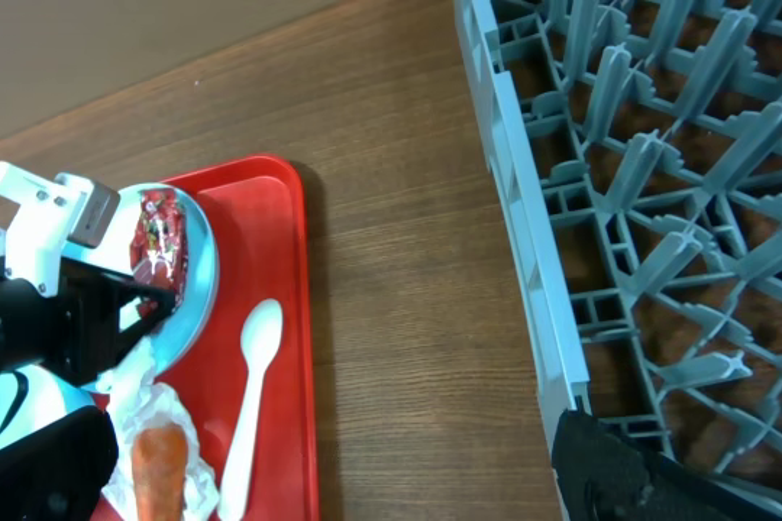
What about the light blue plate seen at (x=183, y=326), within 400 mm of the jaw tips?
yes
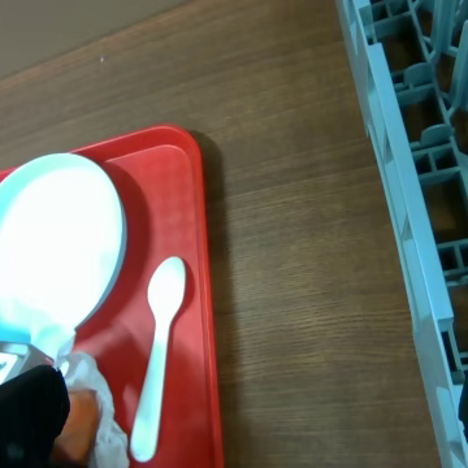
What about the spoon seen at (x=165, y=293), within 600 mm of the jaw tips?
yes
